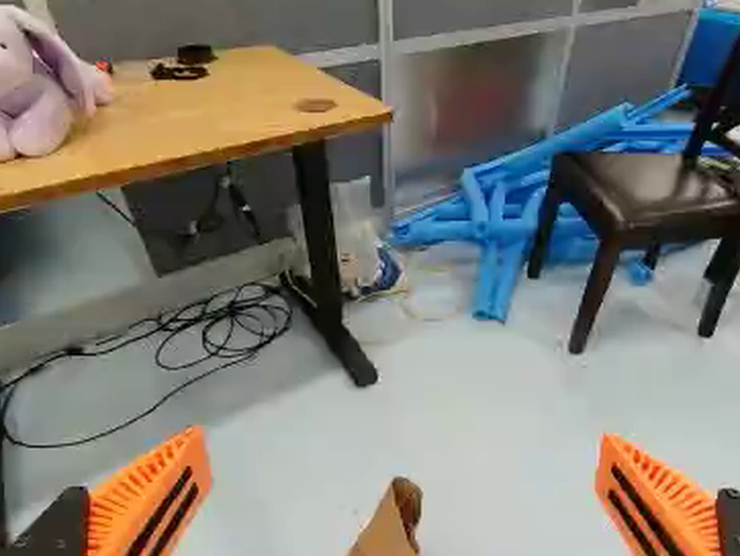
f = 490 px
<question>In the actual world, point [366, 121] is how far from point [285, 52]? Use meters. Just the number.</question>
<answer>0.64</answer>
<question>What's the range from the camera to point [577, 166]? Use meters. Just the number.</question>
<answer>1.38</answer>
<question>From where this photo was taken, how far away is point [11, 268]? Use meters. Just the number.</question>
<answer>1.33</answer>
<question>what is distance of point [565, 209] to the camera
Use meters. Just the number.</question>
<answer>1.70</answer>
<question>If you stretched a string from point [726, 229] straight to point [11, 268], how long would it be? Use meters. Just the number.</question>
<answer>1.85</answer>
